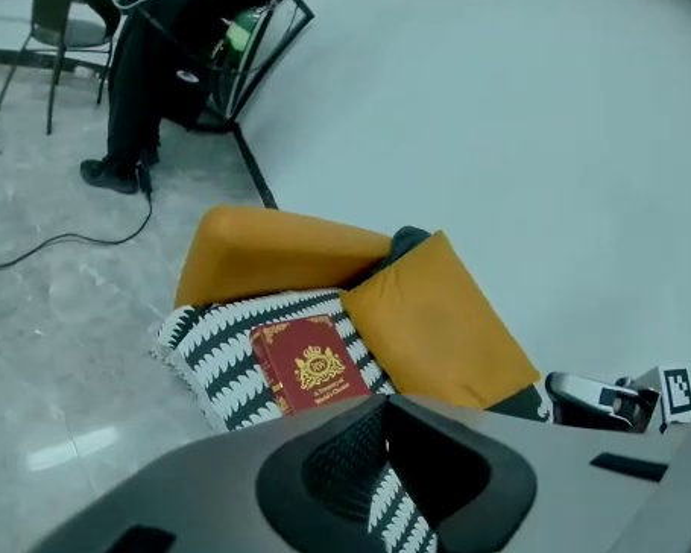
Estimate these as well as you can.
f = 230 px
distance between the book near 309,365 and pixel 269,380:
7.4 cm
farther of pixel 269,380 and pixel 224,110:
pixel 224,110
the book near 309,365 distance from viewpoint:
40.5 cm
